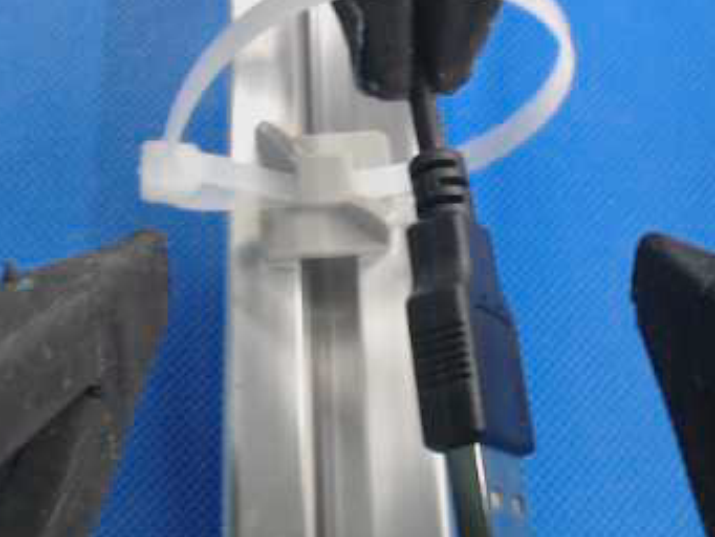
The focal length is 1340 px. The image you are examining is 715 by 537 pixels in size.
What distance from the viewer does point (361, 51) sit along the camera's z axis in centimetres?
16.3

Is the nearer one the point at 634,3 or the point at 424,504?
the point at 424,504

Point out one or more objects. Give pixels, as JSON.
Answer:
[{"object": "wire", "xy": [470, 361]}]

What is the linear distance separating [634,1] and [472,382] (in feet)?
0.45

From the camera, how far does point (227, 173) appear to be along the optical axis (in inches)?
7.38

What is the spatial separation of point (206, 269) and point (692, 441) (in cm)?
10.3

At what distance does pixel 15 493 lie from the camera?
0.12 meters

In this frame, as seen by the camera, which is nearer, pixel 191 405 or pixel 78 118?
pixel 191 405

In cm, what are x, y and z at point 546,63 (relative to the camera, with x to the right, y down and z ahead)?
(3.5, -3.8, 24.5)

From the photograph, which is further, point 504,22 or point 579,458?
point 504,22

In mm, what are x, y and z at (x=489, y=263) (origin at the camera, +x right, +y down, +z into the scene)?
(15, -1, 153)

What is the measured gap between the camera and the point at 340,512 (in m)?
0.18

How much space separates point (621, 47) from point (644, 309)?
0.349 ft

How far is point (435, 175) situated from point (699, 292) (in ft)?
0.12

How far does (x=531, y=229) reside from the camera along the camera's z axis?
0.23 metres

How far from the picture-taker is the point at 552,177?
233 millimetres

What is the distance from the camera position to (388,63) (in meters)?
0.16

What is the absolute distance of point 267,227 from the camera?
19.1cm
